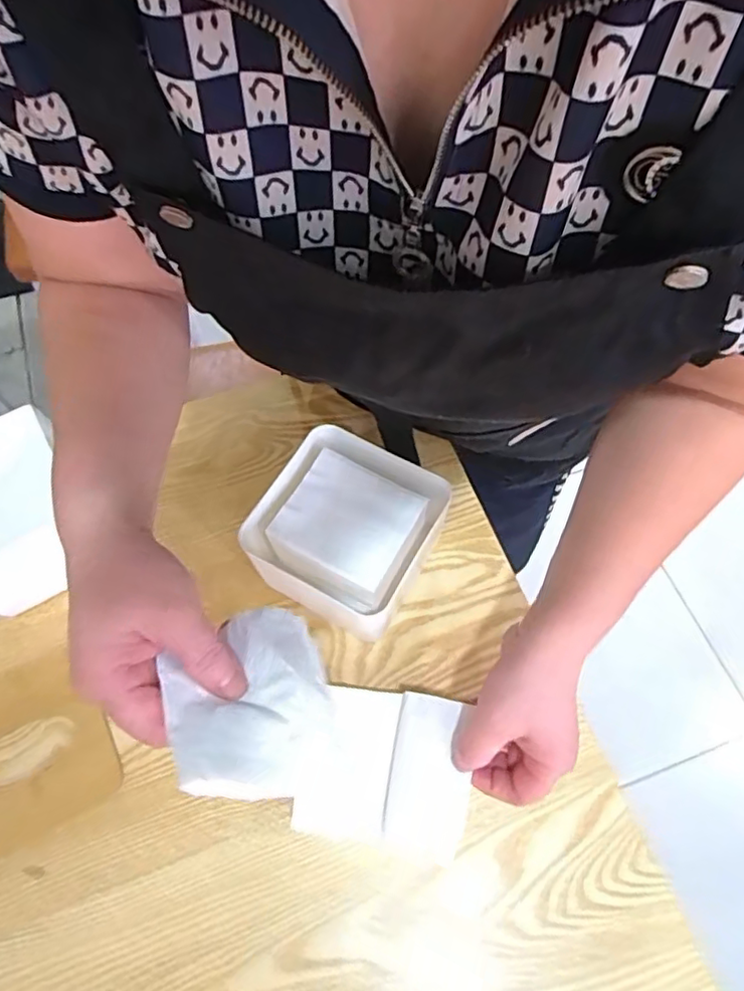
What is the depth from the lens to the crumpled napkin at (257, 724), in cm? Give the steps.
Edge pixels: (245, 611), (245, 801)
Actual size across the line of sight ≈ 8.9 cm
Size in pixels = 801 − 611 = 190 px
Focal length ≈ 610 px
Distance = focal length × actual size ÷ size in pixels = 610 × 8.9 ÷ 190 = 28.6 cm
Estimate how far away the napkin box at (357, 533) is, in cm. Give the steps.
Edge pixels: (383, 449), (296, 603)
Actual size across the line of sight ≈ 14.5 cm
Size in pixels = √((383 − 296)² + (603 − 449)²) = 177 px
Distance = focal length × actual size ÷ size in pixels = 610 × 14.5 ÷ 177 = 50.0 cm
